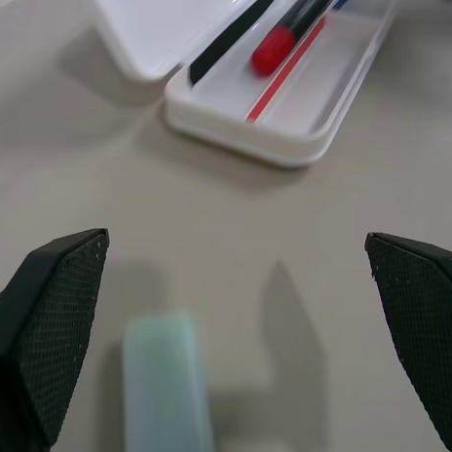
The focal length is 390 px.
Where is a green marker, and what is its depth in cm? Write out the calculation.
Position in the image: (165, 385)
Endpoints: (122, 384), (205, 381)
Apparent size = √((205 − 122)² + (384 − 381)²) = 83 px
True size ≈ 2.5 cm
Distance from the camera = focal length × true size / apparent size = 390 × 2.5 / 83 = 11.7 cm
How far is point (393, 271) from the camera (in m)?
0.090
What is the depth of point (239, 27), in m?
0.238
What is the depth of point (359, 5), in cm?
28.8
